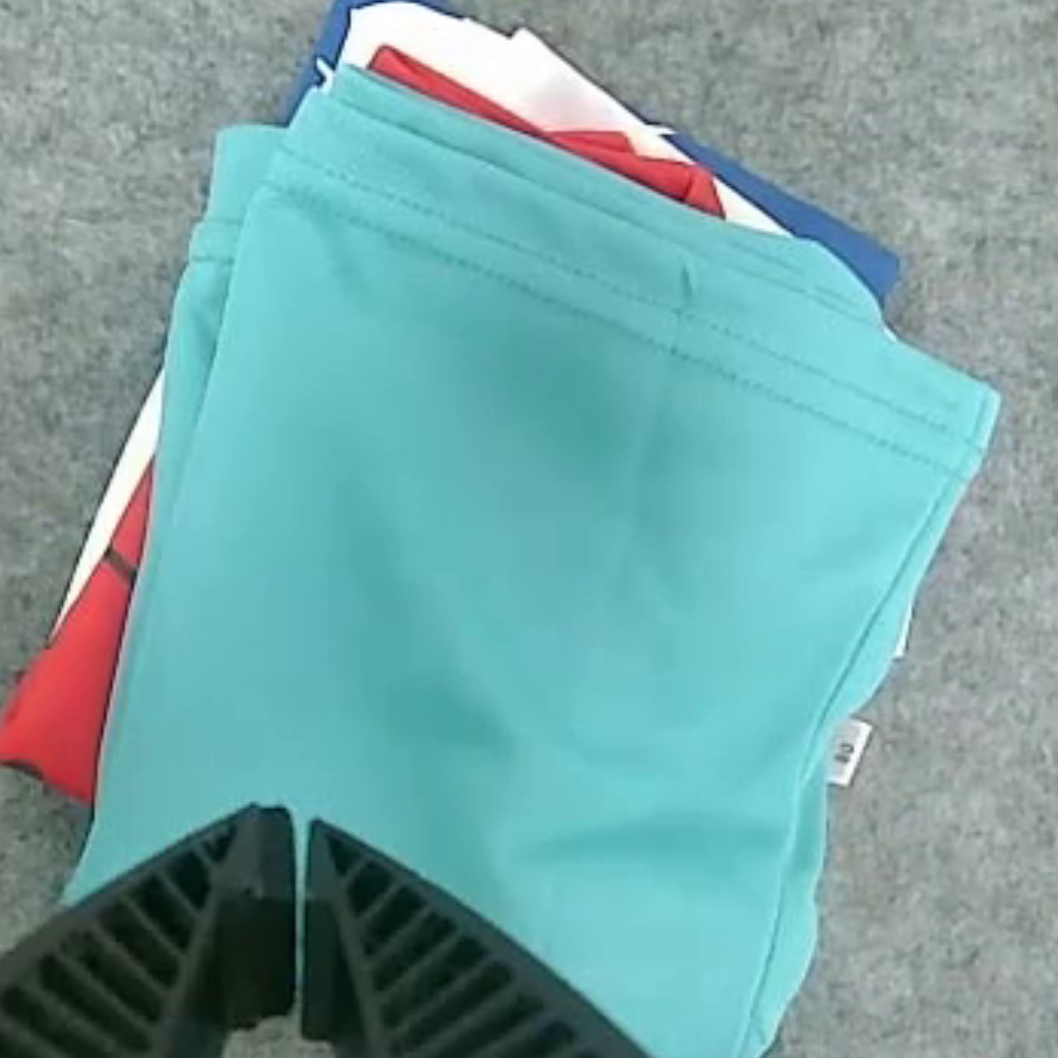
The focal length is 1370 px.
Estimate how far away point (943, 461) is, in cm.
26.1
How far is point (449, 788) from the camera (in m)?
0.267
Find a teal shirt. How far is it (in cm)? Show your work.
Pixel: (559, 547)
Opposite edges: (156, 466), (872, 689)
Size in pixels = sqrt((872 - 156)**2 + (689 - 466)**2) = 750 px
Actual size ~ 14.4 cm
Depth = focal length * actual size / size in pixels = 1370 * 14.4 / 750 = 26.3 cm
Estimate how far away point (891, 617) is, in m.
0.265
